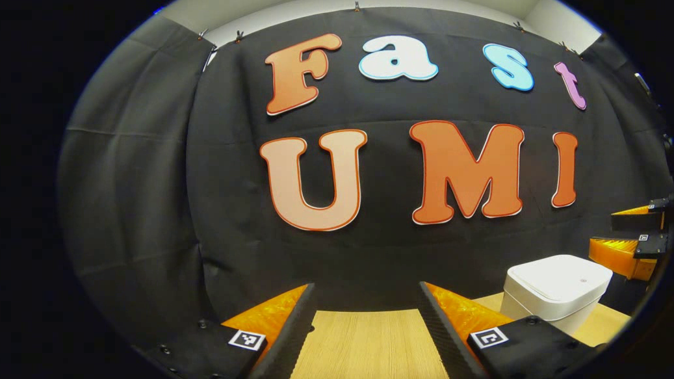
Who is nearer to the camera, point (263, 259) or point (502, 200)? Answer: point (502, 200)
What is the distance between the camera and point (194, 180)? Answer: 65.0 cm
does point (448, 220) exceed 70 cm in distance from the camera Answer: no
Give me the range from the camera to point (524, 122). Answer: 42.6 cm
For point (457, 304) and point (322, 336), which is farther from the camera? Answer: point (322, 336)
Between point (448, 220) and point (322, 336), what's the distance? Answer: 57.4 cm
